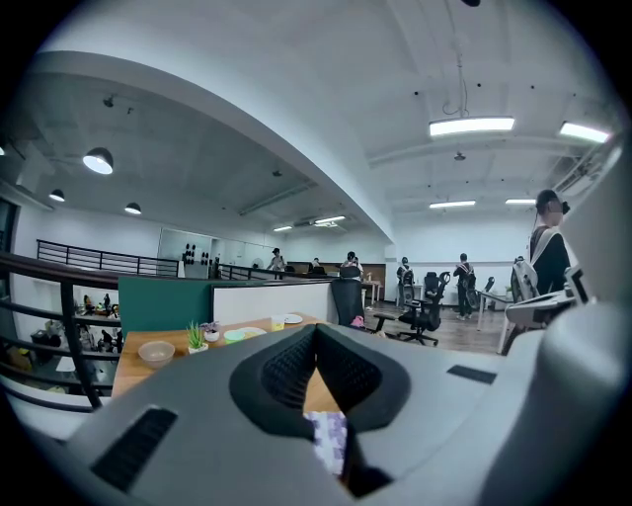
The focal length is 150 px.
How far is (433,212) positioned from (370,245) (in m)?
2.280

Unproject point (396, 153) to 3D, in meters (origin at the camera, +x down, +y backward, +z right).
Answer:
(-1.947, -2.399, 1.617)

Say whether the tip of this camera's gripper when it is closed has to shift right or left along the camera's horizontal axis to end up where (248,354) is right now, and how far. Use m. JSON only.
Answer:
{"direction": "left", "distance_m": 0.041}

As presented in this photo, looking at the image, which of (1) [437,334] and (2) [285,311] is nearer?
(2) [285,311]

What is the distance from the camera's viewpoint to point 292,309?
0.974 meters

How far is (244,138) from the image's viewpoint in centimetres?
211.7

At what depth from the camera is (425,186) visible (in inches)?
122.83

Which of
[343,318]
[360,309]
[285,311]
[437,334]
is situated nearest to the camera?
[285,311]

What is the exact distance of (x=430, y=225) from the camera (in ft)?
12.622

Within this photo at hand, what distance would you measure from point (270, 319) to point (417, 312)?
7.052ft

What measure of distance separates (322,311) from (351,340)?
1205 mm

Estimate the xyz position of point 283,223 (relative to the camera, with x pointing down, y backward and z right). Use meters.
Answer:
(-1.074, -5.532, -1.176)

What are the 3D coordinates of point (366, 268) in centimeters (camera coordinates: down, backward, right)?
(56.0, -486.5, 177.5)

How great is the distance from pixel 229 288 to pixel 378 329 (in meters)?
1.539

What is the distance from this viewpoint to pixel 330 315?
1.274 meters

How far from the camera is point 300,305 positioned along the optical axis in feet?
3.371

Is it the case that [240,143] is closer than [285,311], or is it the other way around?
[285,311]

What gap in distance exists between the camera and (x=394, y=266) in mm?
4311

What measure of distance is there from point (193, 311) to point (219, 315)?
0.131 metres

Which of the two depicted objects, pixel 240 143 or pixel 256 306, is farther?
pixel 240 143

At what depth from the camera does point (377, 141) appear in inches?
90.47

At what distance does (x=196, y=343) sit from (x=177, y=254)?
5170mm

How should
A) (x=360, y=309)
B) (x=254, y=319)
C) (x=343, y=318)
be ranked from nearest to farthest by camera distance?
(x=254, y=319)
(x=343, y=318)
(x=360, y=309)

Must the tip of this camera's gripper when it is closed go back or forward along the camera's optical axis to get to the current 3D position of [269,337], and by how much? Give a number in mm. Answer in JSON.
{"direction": "back", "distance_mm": 29}

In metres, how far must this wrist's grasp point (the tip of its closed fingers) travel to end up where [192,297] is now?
0.755

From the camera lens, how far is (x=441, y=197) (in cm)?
330.5

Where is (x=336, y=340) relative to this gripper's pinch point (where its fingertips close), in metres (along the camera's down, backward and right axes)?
(0.002, 0.026, 0.005)
